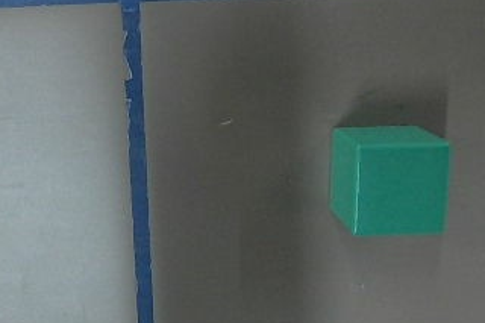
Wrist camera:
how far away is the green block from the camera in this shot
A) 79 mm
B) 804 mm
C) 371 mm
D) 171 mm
C
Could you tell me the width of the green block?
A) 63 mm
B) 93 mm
A
